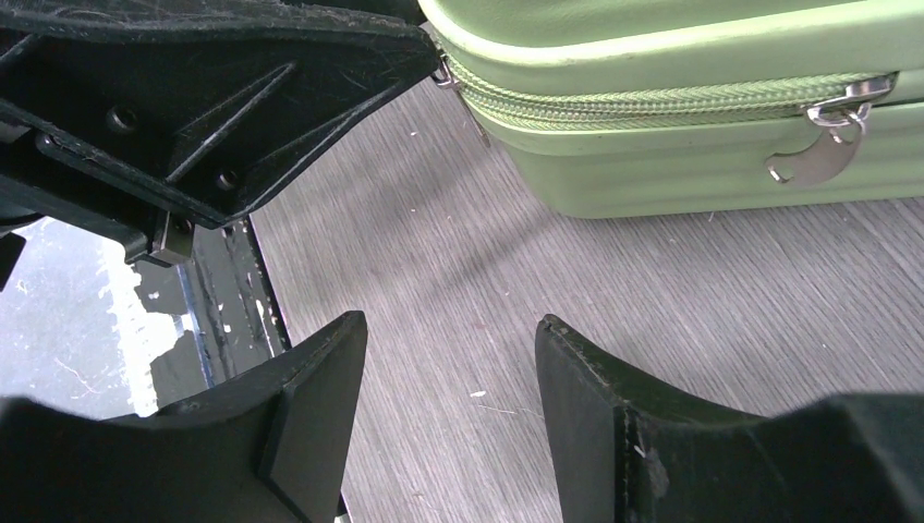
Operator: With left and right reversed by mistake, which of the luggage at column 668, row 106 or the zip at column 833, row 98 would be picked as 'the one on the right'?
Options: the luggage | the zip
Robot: the luggage
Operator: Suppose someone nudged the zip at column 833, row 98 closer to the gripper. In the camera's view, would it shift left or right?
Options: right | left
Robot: left
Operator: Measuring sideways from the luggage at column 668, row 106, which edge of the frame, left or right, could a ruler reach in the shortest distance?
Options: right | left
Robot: right
